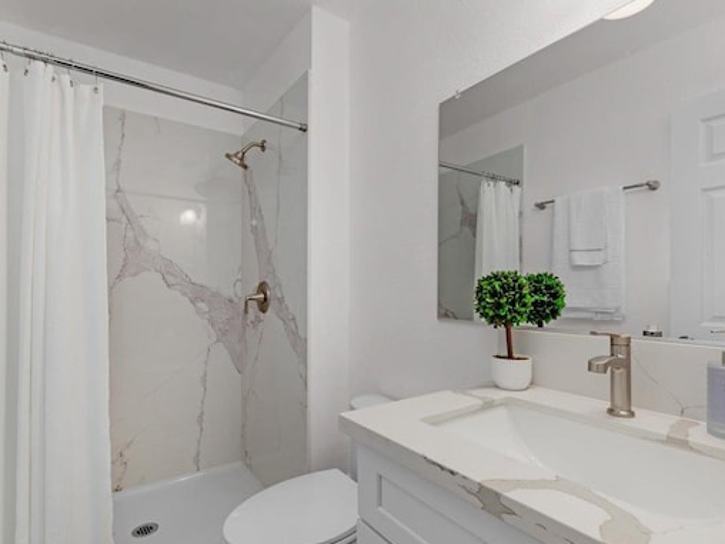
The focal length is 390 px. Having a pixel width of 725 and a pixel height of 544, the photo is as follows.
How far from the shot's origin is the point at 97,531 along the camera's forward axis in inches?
48.8

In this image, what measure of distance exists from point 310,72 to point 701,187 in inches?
56.2

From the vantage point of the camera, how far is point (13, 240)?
1.19 m

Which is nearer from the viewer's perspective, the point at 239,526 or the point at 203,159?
the point at 239,526

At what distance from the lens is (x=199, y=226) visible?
226 centimetres

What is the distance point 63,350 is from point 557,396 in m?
1.42

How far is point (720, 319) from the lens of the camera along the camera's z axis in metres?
0.76

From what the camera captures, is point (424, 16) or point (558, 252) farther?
point (424, 16)

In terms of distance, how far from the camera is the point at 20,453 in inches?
43.4

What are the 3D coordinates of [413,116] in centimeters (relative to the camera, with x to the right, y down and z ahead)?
(18, -55, 143)

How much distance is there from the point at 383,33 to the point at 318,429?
63.5 inches

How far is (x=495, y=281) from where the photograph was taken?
3.29ft

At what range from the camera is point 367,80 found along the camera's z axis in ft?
5.41

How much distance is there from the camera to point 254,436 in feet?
7.10

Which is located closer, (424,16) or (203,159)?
(424,16)

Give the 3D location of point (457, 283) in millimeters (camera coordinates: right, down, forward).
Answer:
(293, 37, 1240)

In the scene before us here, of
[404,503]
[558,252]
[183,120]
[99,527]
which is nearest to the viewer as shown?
[404,503]

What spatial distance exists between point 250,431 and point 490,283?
1.79 metres

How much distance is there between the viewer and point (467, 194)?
1.23 metres

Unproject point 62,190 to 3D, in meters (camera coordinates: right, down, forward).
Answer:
(-1.00, -0.27, 1.26)

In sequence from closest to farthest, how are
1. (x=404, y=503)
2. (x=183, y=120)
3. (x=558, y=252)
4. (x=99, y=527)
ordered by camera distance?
(x=404, y=503)
(x=558, y=252)
(x=99, y=527)
(x=183, y=120)

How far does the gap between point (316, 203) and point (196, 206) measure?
98cm

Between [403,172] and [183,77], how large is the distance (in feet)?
5.28
